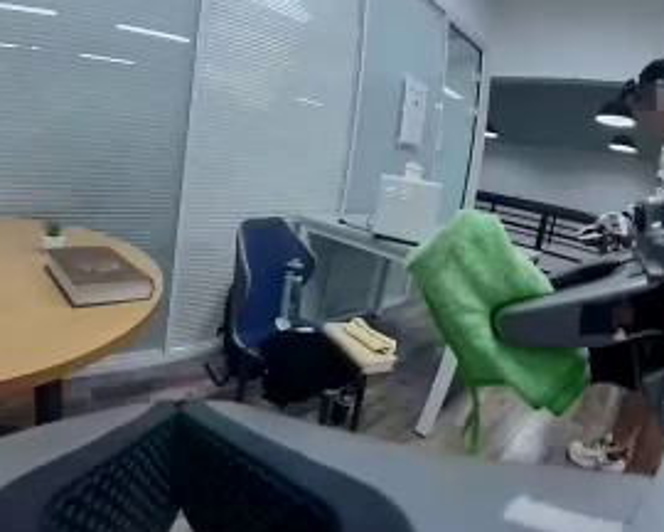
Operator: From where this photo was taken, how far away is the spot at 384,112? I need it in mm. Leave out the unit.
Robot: 2438
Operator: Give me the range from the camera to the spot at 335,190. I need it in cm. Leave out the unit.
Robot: 224.0
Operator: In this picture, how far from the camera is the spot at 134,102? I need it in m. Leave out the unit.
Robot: 1.184
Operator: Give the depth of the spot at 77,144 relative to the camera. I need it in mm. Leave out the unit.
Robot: 1063
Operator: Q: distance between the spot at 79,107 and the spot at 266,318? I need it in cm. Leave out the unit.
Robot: 104.8
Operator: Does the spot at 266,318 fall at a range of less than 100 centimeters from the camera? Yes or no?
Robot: No.
